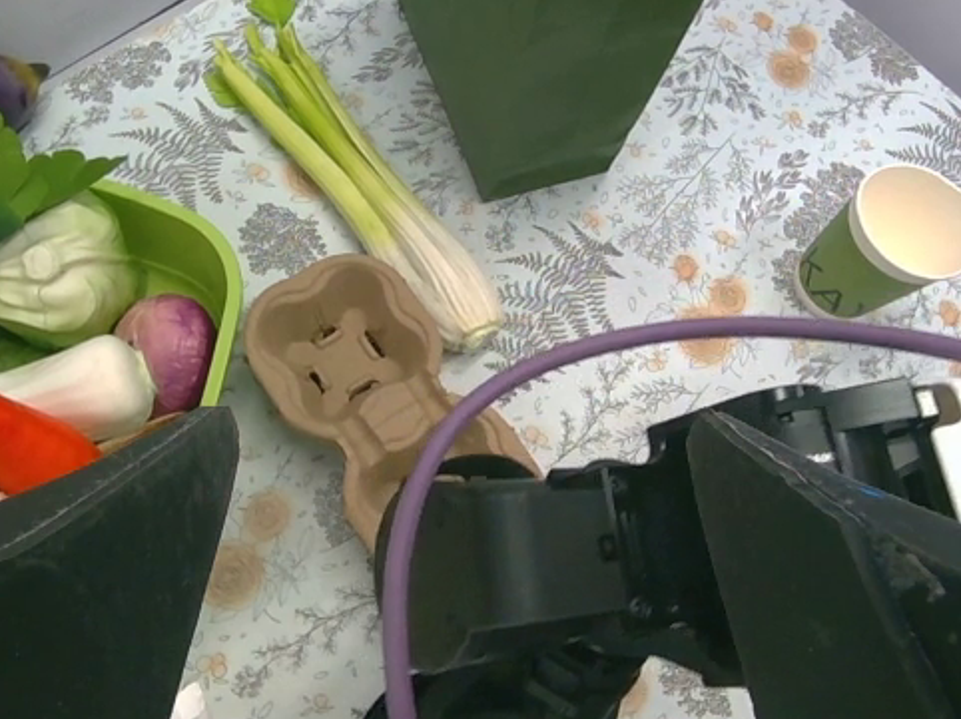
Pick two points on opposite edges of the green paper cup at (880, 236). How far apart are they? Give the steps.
True size ~ 8.0 cm
Edge pixels: (859, 186), (905, 296)
Size in the image = sqrt((905 - 859)**2 + (296 - 186)**2) = 119 px
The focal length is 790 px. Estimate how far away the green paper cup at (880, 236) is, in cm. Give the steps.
Depth = focal length * true size / size in the image = 790 * 8.0 / 119 = 53.1 cm
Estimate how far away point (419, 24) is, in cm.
60.6
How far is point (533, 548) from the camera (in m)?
0.217
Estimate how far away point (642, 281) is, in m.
0.591
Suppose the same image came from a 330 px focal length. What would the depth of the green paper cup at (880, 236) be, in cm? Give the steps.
Depth = focal length * true size / size in the image = 330 * 8.0 / 119 = 22.2 cm
